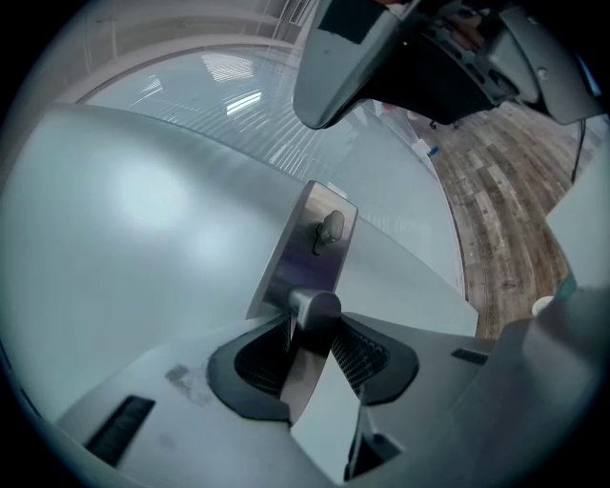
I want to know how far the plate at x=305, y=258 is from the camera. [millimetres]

Looks like 119 millimetres.

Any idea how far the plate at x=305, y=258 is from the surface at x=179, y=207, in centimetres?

About 20.3 centimetres apart.

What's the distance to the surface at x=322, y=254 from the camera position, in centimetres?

12.3 centimetres.

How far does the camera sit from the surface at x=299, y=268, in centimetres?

Somewhere near 11.7 centimetres.

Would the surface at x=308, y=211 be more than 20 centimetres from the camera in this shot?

nope

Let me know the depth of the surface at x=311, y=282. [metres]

The surface at x=311, y=282 sits about 0.119 metres away.

